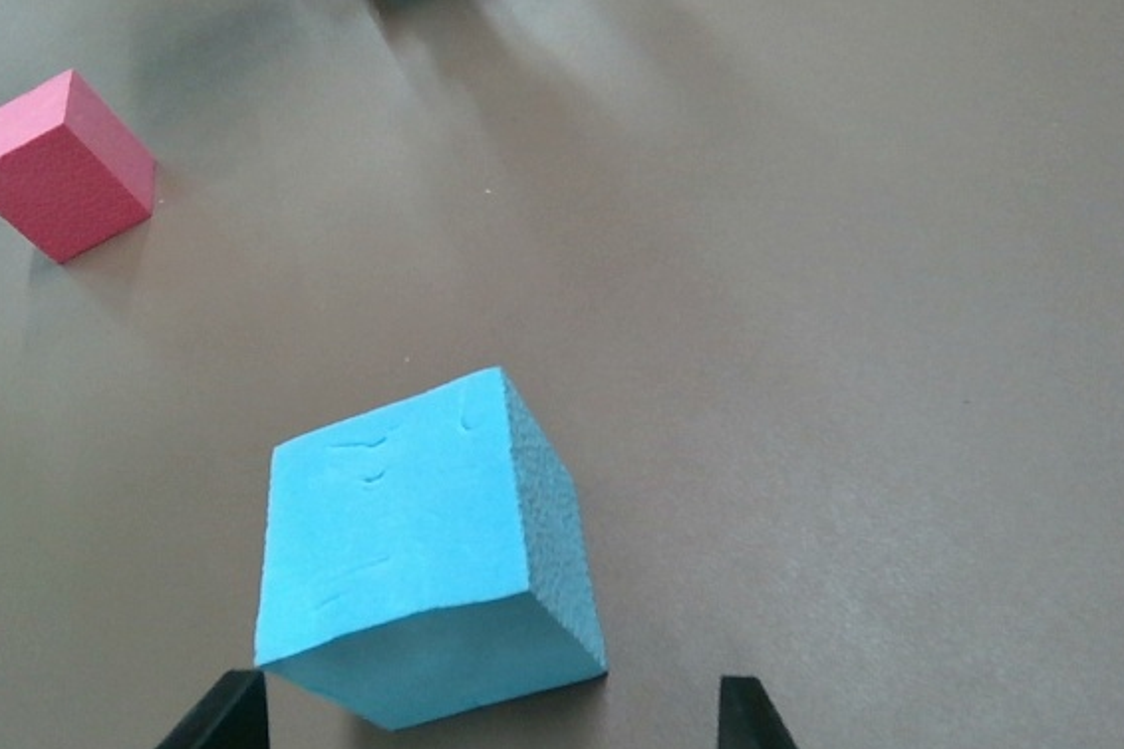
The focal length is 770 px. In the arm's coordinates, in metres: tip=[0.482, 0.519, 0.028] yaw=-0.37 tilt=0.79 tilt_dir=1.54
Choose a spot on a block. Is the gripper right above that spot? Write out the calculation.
Block: pixel (427, 551)
Spot straight below the gripper: (556, 731)
Offset right in the image ≈ -0.009 m
Offset up in the image ≈ 0.026 m
Image right, in the arm's axes = (cos(yaw), sin(yaw)) = (cos(-0.37), sin(-0.37)) = (0.932, -0.362)
Image up, in the arm's axes = (-sin(yaw), cos(yaw)) = (0.362, 0.932)
Move = offset right · image right + offset up · image up = -0.009 · (0.932, -0.362) + 0.026 · (0.362, 0.932) = (0.001, 0.027) m
Target = tip + move = (0.482, 0.519) + (0.001, 0.027) = (0.483, 0.546) m
Length of the move = √(0.001² + 0.027²) = 0.027 m
Lined up (within 0.02 m)? 0.027 ≥ 0.02, so no
